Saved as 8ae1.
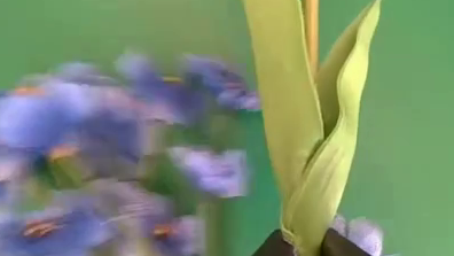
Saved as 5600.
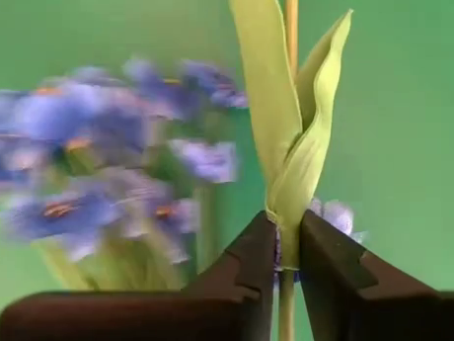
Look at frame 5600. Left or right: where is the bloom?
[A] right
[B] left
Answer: B
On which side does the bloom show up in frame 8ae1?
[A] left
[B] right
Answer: A
